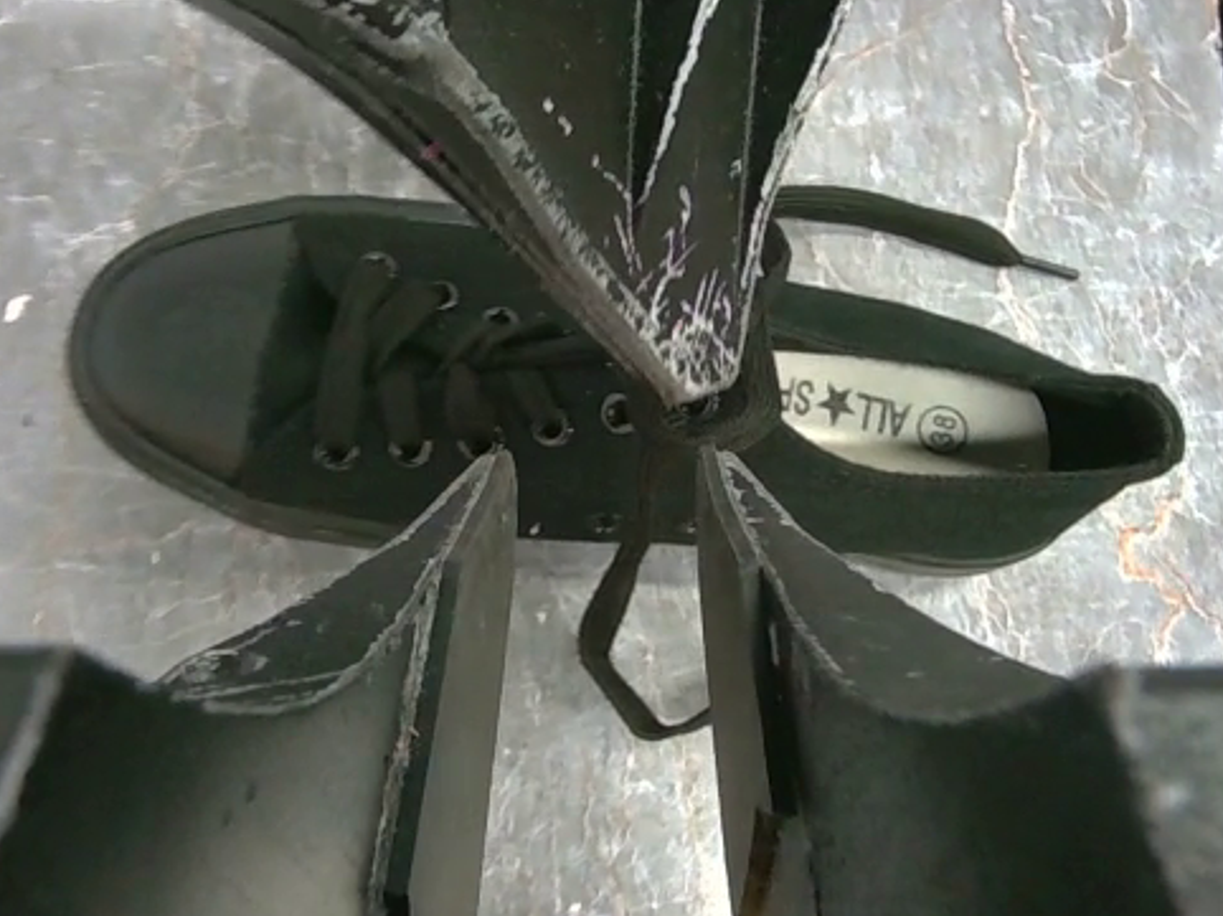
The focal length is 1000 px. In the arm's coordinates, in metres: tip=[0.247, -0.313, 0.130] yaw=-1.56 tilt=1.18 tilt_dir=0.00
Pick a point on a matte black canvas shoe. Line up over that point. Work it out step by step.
Matte black canvas shoe: pixel (305, 361)
Spot straight below the gripper: (606, 539)
Error right in the image ≈ -0.068 m
Error up in the image ≈ 0.039 m
Image right, in the arm's axes = (cos(yaw), sin(yaw)) = (cos(-1.56), sin(-1.56)) = (0.011, -1.000)
Image up, in the arm's axes = (-sin(yaw), cos(yaw)) = (1.000, 0.011)
Move = error right * image right + error up * image up = -0.068 * (0.011, -1.000) + 0.039 * (1.000, 0.011) = (0.038, 0.068) m
Goal = tip + move = (0.247, -0.313) + (0.038, 0.068) = (0.285, -0.245) m
Length of the move = sqrt(0.038^2 + 0.068^2) = 0.078 m
Lined up before moving (within 0.02 m)? 0.078 >= 0.02, so no
